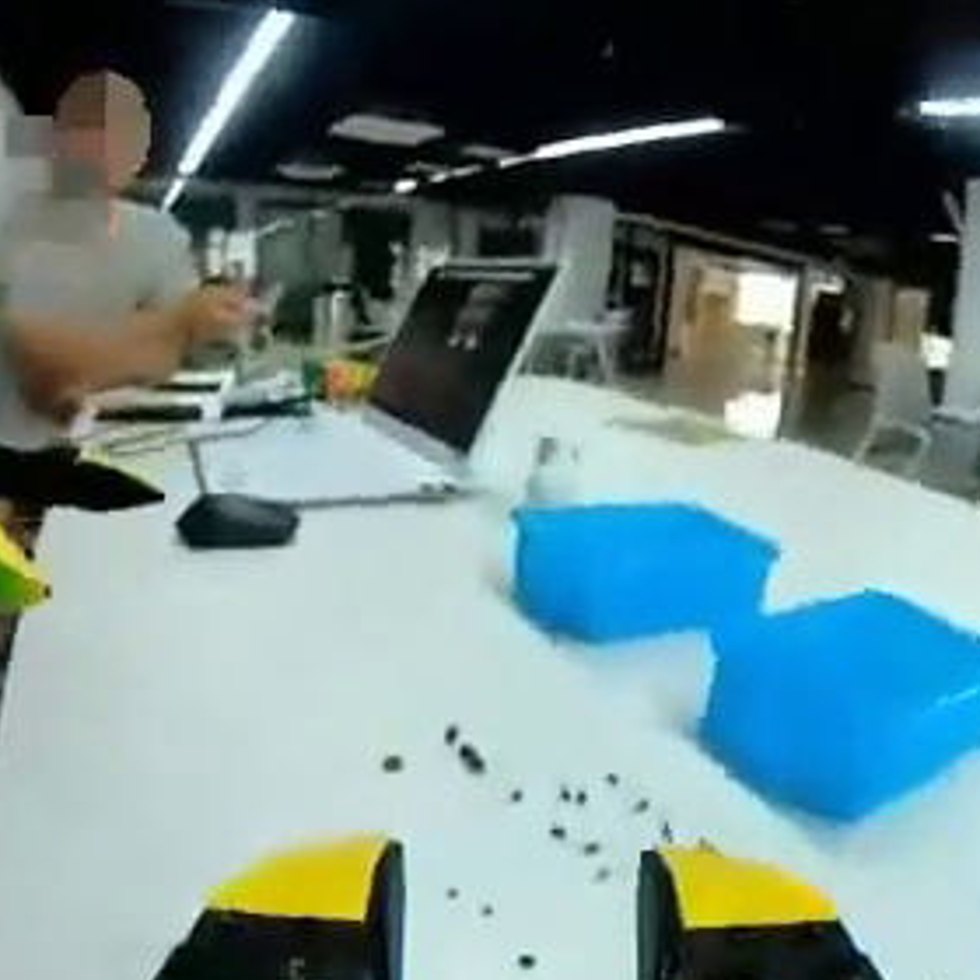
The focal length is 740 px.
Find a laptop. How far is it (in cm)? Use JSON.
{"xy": [404, 449], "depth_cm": 82.9}
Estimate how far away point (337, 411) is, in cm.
103.8
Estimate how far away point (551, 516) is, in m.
0.540
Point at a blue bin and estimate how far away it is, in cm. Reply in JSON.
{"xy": [607, 572], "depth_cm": 43.7}
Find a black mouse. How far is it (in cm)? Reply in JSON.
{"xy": [225, 519], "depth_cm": 52.9}
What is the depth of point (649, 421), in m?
1.332
